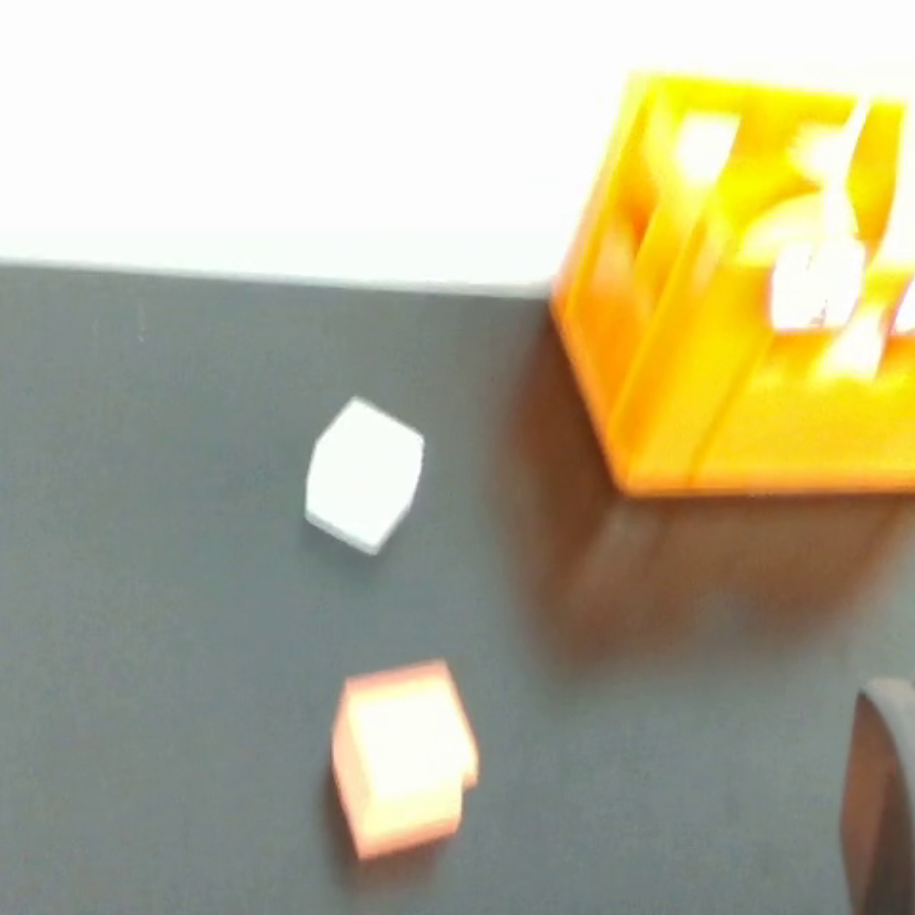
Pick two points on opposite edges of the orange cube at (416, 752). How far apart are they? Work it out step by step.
Real size ≈ 5.3 cm
Opposite edges: (334, 775), (472, 737)
Size in the image = √((472 - 334)² + (775 - 737)²) = 143 px
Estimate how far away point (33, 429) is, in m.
0.491
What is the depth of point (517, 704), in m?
0.456
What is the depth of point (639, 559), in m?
0.525
